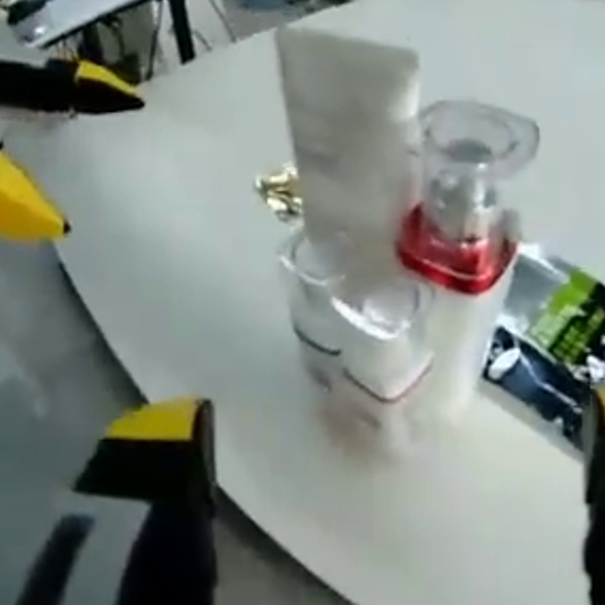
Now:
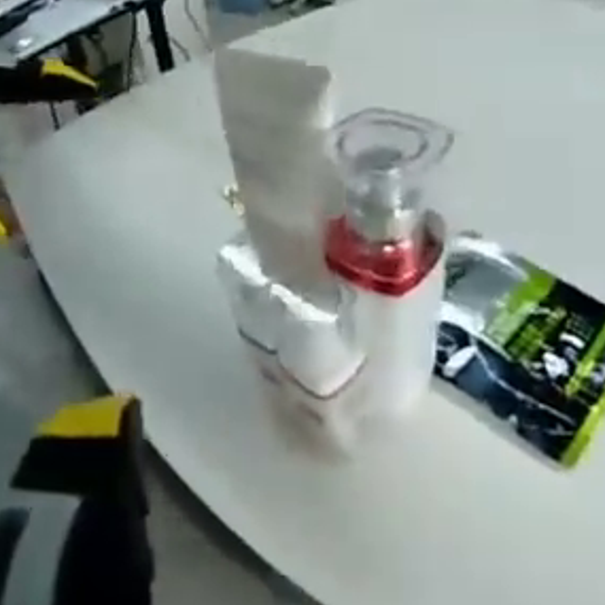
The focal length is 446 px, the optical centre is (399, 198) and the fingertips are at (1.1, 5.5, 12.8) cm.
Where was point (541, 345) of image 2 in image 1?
[583, 348]
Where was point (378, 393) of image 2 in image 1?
[434, 396]
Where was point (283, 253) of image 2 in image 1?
[348, 249]
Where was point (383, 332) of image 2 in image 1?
[455, 332]
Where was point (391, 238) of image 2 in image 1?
[471, 235]
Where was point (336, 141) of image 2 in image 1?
[422, 131]
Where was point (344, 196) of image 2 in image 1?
[423, 190]
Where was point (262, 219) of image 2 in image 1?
[322, 214]
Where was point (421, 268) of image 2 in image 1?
[499, 266]
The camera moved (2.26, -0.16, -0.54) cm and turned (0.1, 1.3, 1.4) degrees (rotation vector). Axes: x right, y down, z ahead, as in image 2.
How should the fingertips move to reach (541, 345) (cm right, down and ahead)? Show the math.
Same point in image 1: (583, 348)
Lens distortion: too large to triangulate
Estimated depth ≈ 25.3 cm
Right of the camera ≈ 8.7 cm
Down from the camera ≈ 9.0 cm
Offset = (right, down, depth) − fingertips = (8.7, 9.0, 25.3) − (1.1, 5.5, 12.8) = (7.6, 3.5, 12.5) cm
Is that point where the fingertips would close? no
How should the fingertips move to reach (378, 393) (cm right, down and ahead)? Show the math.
Same point in image 1: (434, 396)
Lens distortion: too large to triangulate
Estimated depth ≈ 18.9 cm
Right of the camera ≈ -0.9 cm
Down from the camera ≈ 8.9 cm
Offset = (right, down, depth) − fingertips = (-0.9, 8.9, 18.9) − (1.1, 5.5, 12.8) = (-2.0, 3.4, 6.1) cm
Is that point where the fingertips would close? no
